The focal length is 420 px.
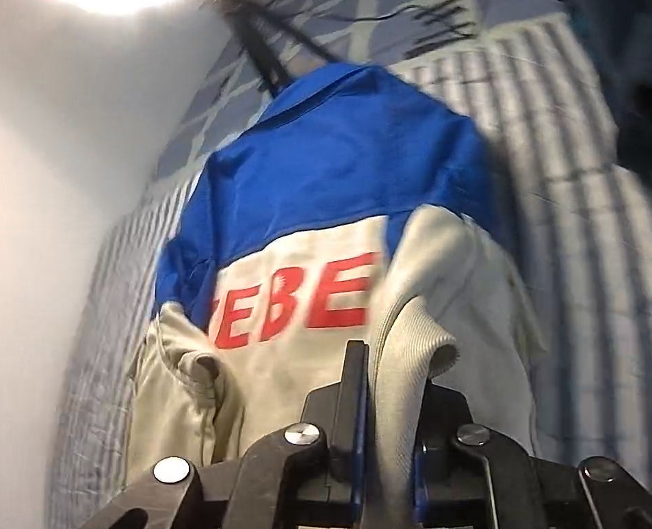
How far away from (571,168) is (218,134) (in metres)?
0.499

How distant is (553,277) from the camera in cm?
19.4

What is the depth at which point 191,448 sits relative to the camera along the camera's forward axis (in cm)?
26.8

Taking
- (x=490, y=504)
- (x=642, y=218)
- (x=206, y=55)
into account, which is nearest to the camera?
(x=490, y=504)

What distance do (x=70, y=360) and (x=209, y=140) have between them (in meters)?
0.388

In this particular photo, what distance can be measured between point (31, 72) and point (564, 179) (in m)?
0.804

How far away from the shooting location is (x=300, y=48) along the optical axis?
537 millimetres

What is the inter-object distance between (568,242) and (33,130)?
76.5 cm

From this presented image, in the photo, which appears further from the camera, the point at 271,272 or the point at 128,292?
the point at 128,292

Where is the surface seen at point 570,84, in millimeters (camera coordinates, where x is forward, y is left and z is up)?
(236, -166, 123)

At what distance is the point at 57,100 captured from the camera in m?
0.605

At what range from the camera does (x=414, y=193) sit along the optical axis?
0.897 ft

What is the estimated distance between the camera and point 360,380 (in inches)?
3.91

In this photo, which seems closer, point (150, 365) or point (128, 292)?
point (150, 365)

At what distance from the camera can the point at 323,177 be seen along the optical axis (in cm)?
33.6

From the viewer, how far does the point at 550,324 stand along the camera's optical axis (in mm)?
185

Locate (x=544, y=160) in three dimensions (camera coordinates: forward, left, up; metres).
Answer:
(0.225, -0.131, 0.062)

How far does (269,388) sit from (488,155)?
215 mm

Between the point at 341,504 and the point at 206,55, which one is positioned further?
the point at 206,55

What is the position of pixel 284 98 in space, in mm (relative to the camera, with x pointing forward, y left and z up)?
(406, 45, 168)

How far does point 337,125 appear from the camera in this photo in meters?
0.348

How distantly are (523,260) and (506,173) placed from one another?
0.063 m

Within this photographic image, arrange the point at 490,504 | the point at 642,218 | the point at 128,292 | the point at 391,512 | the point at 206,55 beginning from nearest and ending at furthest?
the point at 490,504 → the point at 391,512 → the point at 642,218 → the point at 128,292 → the point at 206,55
